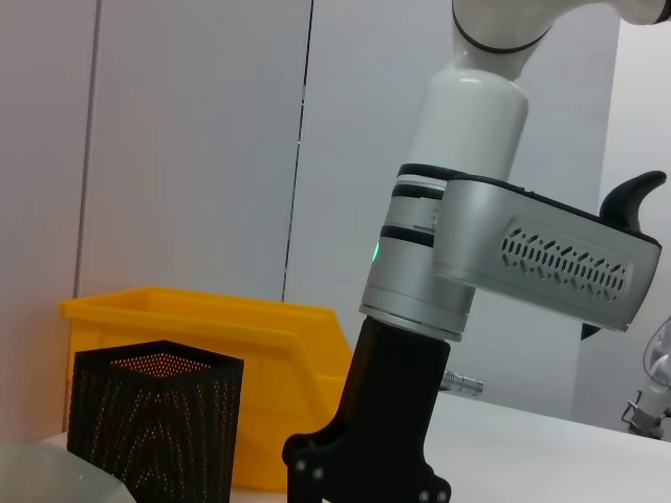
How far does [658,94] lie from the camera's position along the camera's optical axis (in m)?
2.334

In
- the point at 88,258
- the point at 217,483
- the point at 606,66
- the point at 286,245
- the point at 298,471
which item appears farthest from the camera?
the point at 286,245

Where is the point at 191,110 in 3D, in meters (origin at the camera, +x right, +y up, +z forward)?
(-0.142, 0.149, 0.664)

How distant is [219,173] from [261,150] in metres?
0.104

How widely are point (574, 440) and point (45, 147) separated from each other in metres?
0.572

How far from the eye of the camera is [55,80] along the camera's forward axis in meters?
0.495

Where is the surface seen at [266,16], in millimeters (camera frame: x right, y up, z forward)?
(-76, 294, 793)

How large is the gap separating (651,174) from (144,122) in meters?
1.808

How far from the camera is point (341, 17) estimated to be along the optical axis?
893 millimetres

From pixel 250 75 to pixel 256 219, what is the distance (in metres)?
0.179

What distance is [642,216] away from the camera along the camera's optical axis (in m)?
2.395

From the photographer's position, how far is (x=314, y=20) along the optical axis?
0.902m

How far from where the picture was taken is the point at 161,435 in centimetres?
34.9

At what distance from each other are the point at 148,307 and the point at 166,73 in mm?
225

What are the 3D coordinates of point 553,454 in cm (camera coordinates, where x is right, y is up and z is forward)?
(21.4, -19.1, 61.6)

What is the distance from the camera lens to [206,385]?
0.372m

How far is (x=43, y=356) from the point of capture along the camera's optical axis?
0.519 meters

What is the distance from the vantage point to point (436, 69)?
0.865m

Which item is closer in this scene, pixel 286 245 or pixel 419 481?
pixel 419 481

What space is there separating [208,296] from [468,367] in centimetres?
41.7

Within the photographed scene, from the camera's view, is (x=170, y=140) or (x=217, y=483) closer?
(x=217, y=483)

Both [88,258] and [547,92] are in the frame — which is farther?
[547,92]

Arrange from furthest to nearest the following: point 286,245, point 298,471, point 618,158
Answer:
point 618,158 > point 286,245 > point 298,471
